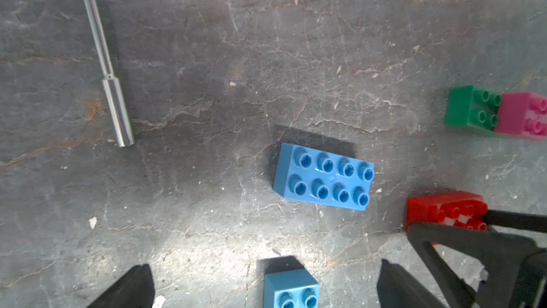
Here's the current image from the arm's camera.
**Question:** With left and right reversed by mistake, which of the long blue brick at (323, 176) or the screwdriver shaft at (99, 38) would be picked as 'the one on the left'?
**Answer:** the long blue brick

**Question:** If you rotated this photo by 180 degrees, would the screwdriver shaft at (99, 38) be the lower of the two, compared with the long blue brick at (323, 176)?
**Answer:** yes

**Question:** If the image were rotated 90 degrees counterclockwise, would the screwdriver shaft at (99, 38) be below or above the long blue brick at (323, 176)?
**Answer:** below

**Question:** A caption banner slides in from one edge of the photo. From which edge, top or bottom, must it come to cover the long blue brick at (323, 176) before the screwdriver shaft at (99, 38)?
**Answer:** bottom

